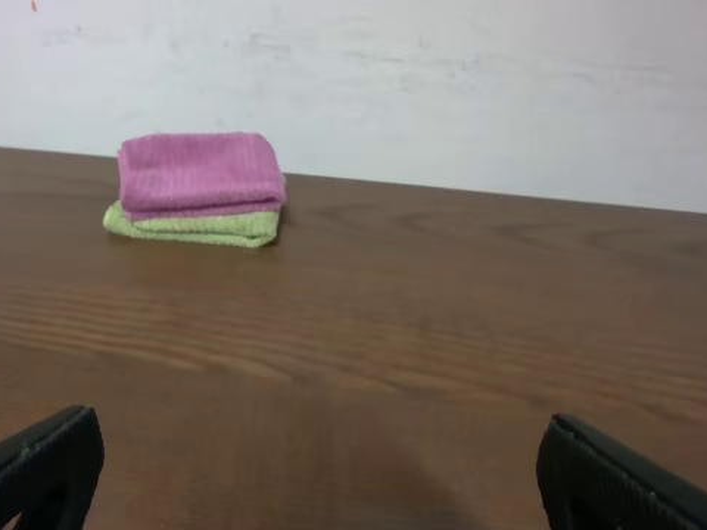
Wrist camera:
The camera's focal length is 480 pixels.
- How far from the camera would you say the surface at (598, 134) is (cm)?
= 61.8
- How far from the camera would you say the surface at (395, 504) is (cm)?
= 25.7
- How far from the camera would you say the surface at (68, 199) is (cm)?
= 50.5
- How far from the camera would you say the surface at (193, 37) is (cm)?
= 56.8
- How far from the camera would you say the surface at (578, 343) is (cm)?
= 38.7
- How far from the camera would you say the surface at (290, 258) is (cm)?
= 45.0
